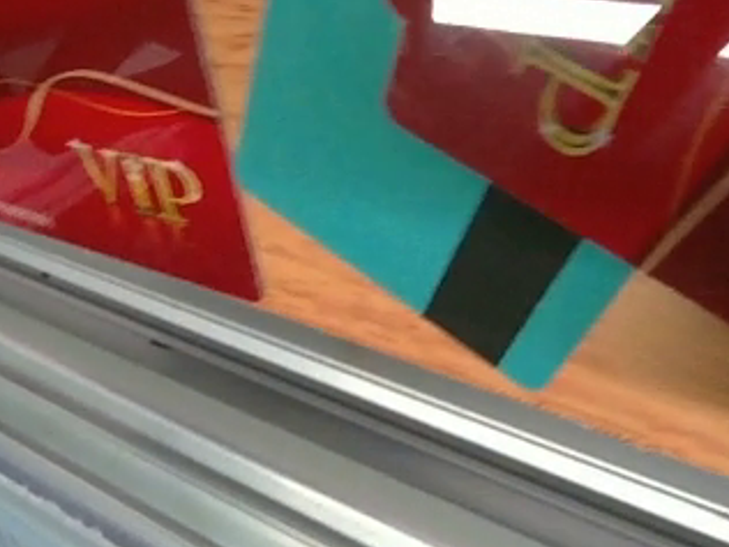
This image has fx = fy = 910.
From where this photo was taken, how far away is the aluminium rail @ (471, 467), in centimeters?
16.7 cm
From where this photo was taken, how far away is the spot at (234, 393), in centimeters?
19.2 cm
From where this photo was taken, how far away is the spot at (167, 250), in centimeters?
15.5 cm
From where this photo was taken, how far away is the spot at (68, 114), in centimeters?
14.9 cm
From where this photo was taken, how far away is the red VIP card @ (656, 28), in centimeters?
8.6 cm
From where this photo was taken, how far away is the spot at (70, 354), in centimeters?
21.0 cm
